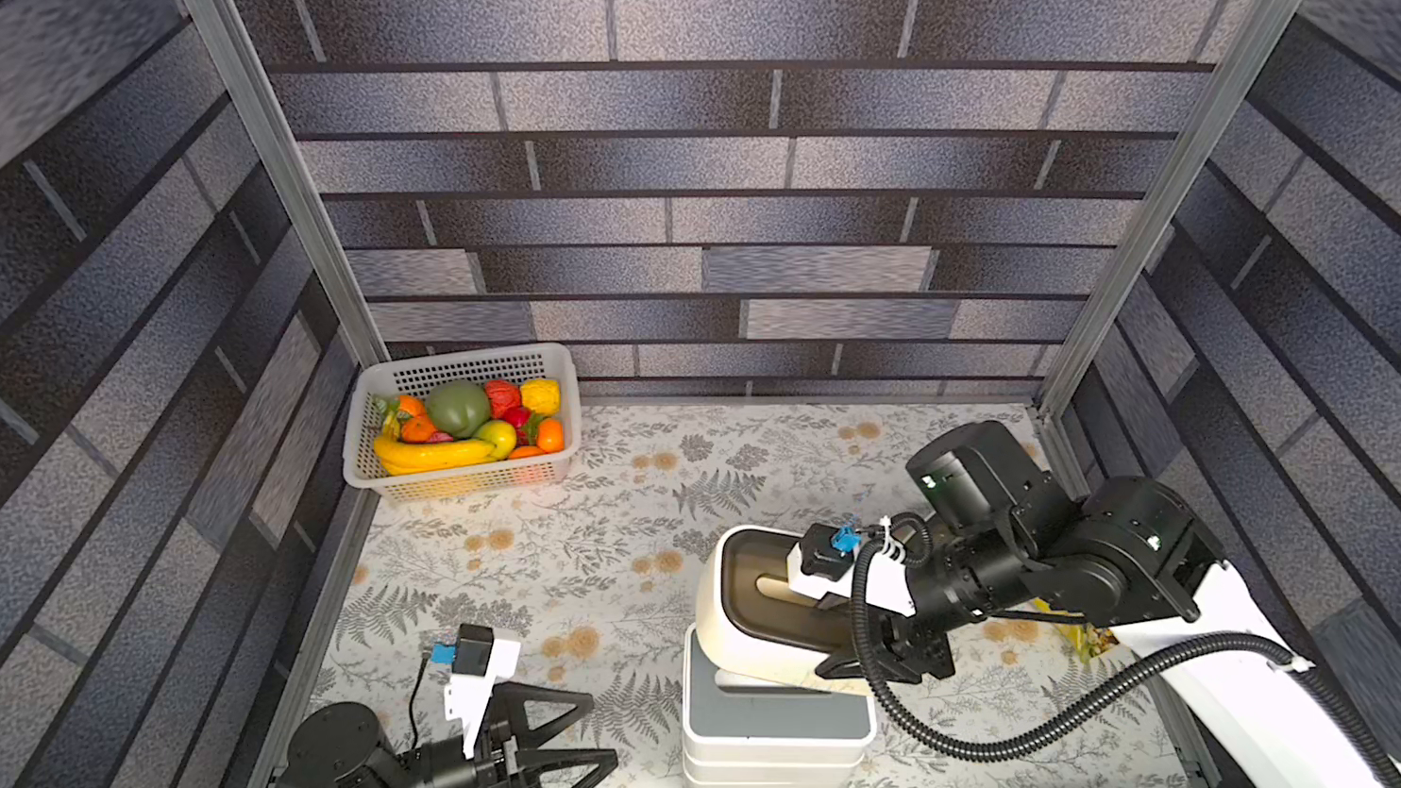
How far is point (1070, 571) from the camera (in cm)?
39.6
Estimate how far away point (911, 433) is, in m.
1.19
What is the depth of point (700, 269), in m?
1.08
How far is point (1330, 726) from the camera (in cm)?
38.7
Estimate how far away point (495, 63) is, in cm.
84.1
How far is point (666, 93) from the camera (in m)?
0.88
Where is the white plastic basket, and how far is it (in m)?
(458, 422), 1.091 m
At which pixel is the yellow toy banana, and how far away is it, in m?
(394, 456), 1.056 m
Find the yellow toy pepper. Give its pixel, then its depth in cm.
(541, 395), 116.8 cm
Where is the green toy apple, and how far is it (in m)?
(501, 433), 1.073 m
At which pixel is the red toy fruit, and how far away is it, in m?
(503, 395), 1.145 m
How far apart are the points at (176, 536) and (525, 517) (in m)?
0.45
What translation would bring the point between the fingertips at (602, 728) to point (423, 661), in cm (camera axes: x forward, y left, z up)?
-5.3, 13.0, 7.2
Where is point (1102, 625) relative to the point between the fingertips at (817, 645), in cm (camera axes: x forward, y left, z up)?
-16.6, -14.2, 5.6
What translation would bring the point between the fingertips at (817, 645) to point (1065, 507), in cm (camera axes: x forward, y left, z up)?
-12.7, -14.1, 12.5
